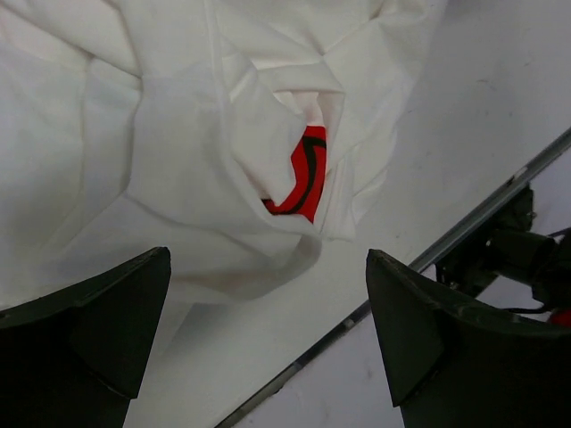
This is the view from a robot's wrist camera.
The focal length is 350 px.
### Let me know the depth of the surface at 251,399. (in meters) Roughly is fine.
It's about 0.30 meters away.

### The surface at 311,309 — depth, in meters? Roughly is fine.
The camera is 0.31 meters from the surface at 311,309.

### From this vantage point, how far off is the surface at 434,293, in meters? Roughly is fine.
Depth: 0.09 meters.

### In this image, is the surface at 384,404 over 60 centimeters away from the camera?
No.

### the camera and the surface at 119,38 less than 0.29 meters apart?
Yes.

